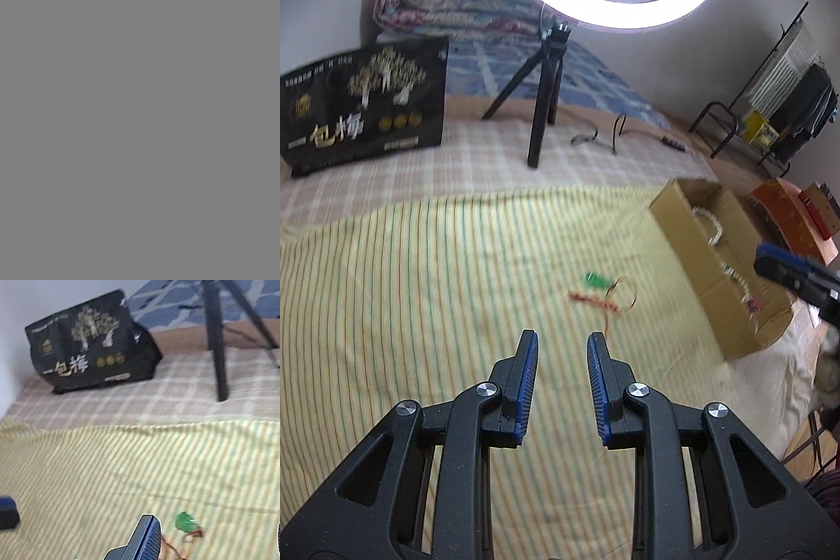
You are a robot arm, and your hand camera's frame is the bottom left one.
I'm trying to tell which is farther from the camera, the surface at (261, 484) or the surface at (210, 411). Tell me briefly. The surface at (210, 411).
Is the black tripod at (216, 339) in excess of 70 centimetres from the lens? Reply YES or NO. NO
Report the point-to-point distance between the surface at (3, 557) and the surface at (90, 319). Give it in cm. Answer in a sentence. My estimate is 37.4 centimetres.
